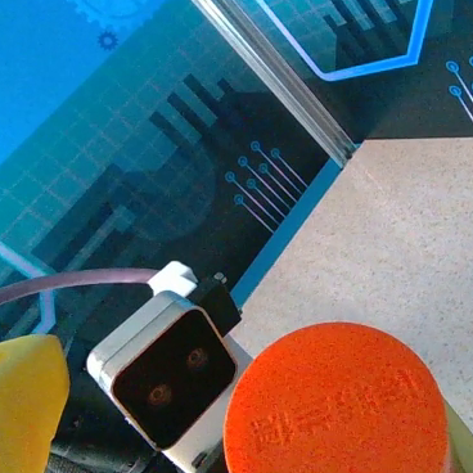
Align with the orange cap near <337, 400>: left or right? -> right
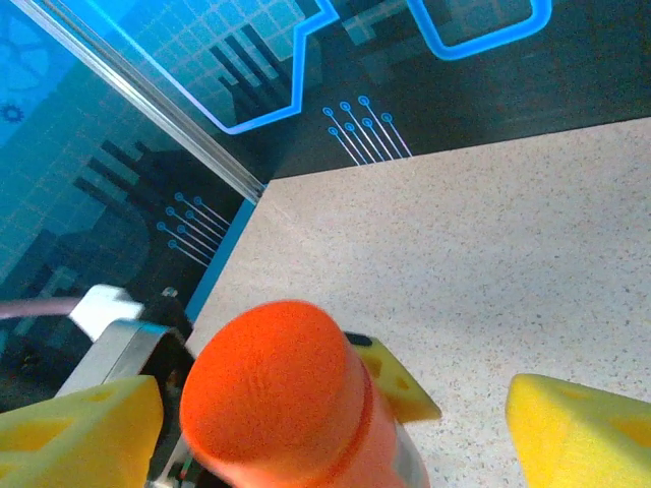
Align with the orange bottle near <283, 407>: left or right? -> left
